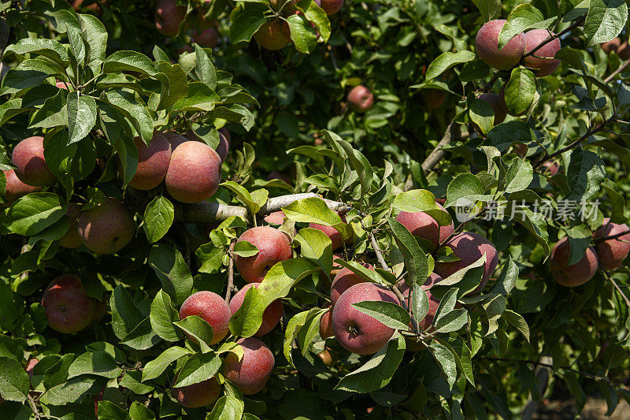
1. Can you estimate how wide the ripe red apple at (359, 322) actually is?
About 0.07 meters
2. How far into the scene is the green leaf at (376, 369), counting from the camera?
About 0.66 meters
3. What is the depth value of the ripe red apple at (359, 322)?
About 0.67 meters
